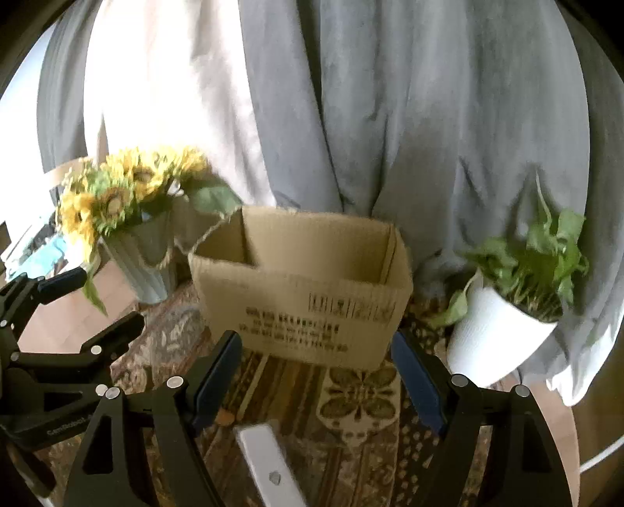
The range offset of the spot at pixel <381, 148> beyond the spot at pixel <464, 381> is two hundred twenty-five millimetres.
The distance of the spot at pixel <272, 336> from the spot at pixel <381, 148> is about two hundred eighty-three millimetres.
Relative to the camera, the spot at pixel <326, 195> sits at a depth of three hundred thirty-five millimetres.
